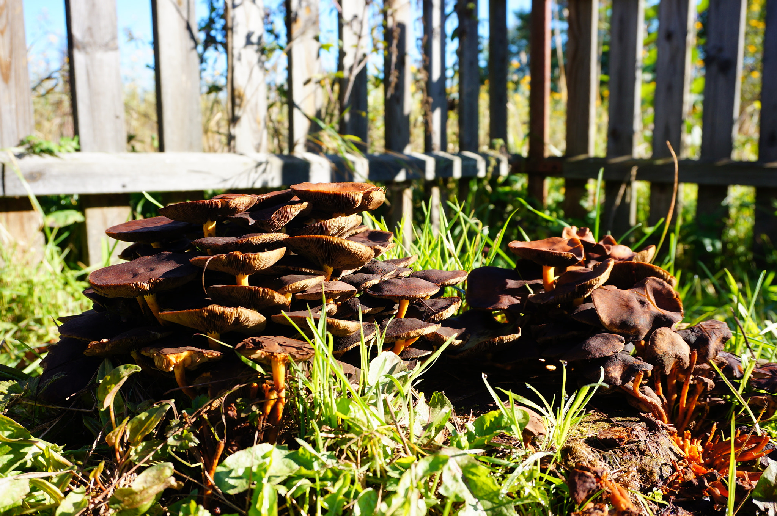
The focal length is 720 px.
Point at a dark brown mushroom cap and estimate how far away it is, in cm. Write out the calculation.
Location: (143, 275)
Endpoints: (90, 284), (195, 267)
Apparent span = √((195 − 90)² + (284 − 267)²) = 106 px
Physical span ≈ 6.8 cm
Distance from the camera = focal length × physical span ÷ apparent span = 720 × 6.8 ÷ 106 = 46.2 cm
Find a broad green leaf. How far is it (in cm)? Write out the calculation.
Location: (143, 490)
Endpoints: (115, 515), (172, 469)
Apparent span = √((172 − 115)² + (515 − 469)²) = 73 px
Physical span ≈ 4.3 cm
Distance from the camera = focal length × physical span ÷ apparent span = 720 × 4.3 ÷ 73 = 42.4 cm
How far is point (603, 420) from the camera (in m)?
0.544
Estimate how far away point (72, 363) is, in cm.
54.0
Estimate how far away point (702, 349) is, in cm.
53.8
